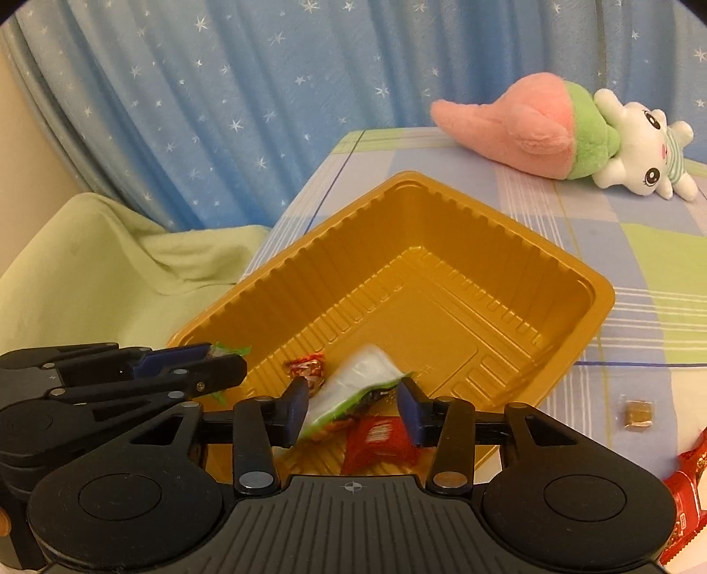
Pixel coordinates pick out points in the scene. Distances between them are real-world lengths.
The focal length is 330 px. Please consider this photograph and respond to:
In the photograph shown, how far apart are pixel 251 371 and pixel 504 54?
0.671 meters

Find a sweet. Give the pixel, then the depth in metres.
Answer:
(309, 366), 0.252 metres

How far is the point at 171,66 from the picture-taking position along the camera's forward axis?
0.568 meters

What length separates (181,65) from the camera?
1.788ft

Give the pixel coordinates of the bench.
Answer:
(641, 265)

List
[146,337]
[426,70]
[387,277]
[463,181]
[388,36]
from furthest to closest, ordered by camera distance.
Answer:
1. [146,337]
2. [426,70]
3. [388,36]
4. [463,181]
5. [387,277]

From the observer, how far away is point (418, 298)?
0.279 meters

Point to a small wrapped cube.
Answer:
[637,414]

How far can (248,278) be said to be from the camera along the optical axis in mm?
257

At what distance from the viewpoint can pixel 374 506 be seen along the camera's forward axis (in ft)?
0.167

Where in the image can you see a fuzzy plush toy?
[553, 128]

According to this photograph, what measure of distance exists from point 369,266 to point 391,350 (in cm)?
8.5

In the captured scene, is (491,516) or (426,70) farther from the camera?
(426,70)

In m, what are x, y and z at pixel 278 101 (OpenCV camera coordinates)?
(-0.155, -0.429, 0.589)

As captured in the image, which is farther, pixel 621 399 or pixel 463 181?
pixel 463 181

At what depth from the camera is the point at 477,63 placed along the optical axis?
0.451 metres

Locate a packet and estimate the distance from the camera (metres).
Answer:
(380,441), 0.189 metres

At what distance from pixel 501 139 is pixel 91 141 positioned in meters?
1.096

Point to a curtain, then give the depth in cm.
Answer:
(221, 110), 59.7 cm

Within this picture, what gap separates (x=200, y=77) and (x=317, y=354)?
0.659 m

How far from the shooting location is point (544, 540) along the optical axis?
0.120 feet

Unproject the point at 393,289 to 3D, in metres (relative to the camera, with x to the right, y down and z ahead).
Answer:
(0.036, -0.014, 0.292)

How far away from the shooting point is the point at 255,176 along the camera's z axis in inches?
29.42
